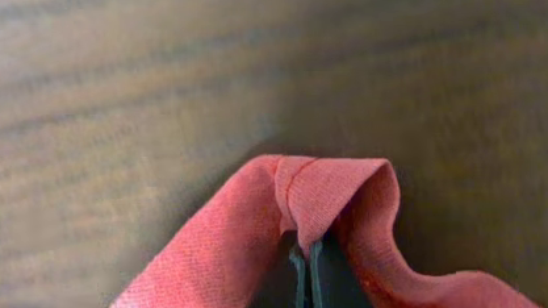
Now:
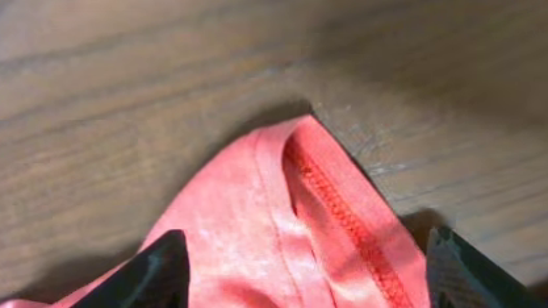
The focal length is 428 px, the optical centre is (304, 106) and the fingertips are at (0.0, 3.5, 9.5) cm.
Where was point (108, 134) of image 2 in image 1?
[93, 142]
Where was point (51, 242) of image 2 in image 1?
[5, 302]
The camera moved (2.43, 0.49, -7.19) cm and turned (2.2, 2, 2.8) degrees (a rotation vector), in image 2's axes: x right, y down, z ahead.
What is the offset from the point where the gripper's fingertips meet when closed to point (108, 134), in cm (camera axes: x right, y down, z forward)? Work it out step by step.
In image 1: (93, 142)
Lens distortion: small
Corrected for the turn = (93, 142) rotated by (-2.2, -2, -2.8) degrees = (76, 170)
Disparity in y = 170 − 134 = 36 px
Pixels from centre = 170 − 106 = 64 px
Depth = (focal length × move down − pixels from centre × move ahead) ÷ disparity = (428 × 0.49 − 64 × (-7.19)) ÷ 36 = (209.72 − (-460.16)) ÷ 36 = 669.88 ÷ 36 = 18.6 cm
Right of the camera = (x − centre x) × depth ÷ focal length = (108 − 304) × 18.6 ÷ 428 = -8.5 cm
Down from the camera = (y − centre y) × depth ÷ focal length = (134 − 106) × 18.6 ÷ 428 = 1.2 cm
From the fingertips = (right, down, depth) − fingertips = (-8.5, 1.2, 18.6) − (0.0, 3.5, 9.5) = (-8.5, -2.3, 9.1) cm
Would the fingertips close on that exact spot? no
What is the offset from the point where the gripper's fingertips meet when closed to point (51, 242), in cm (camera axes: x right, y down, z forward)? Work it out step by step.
In image 1: (5, 302)
Lens distortion: small
Corrected for the turn = (5, 302) rotated by (-2.2, -2, -2.8) degrees = (-13, 343)
Disparity in y = 343 − 242 = 101 px
Pixels from centre = 343 − 106 = 237 px
Depth = (focal length × move down − pixels from centre × move ahead) ÷ disparity = (428 × 0.49 − 237 × (-7.19)) ÷ 101 = (209.72 − (-1704.03)) ÷ 101 = 1913.75 ÷ 101 = 18.9 cm
Right of the camera ≈ -11.3 cm
Down from the camera ≈ 6.1 cm
From the fingertips = (right, down, depth) − fingertips = (-11.3, 6.1, 18.9) − (0.0, 3.5, 9.5) = (-11.3, 2.6, 9.4) cm
Would the fingertips close on that exact spot? no
